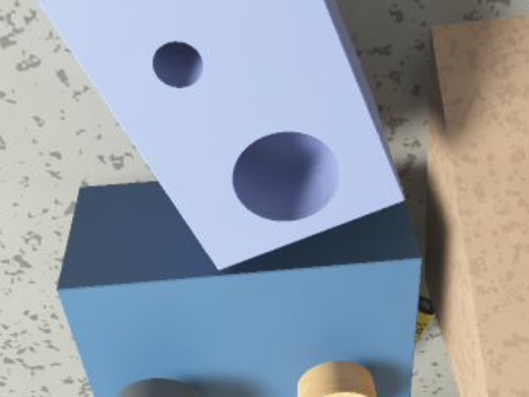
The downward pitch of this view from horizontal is 54°.
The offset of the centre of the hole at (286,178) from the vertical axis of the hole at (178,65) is 5 cm.
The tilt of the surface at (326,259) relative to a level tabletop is 88°.
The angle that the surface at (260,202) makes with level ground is 90°.
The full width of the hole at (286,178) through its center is 4 cm.
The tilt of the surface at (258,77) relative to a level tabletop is 0°.
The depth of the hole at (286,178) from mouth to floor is 3 cm.
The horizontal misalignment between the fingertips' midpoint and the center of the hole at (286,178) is 4 cm.
